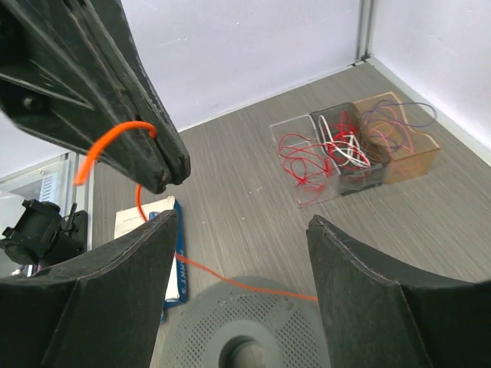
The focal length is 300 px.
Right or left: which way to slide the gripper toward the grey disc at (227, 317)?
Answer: left
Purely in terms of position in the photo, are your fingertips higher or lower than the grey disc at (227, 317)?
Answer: higher
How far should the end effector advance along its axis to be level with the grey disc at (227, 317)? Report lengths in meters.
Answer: about 0.029 meters
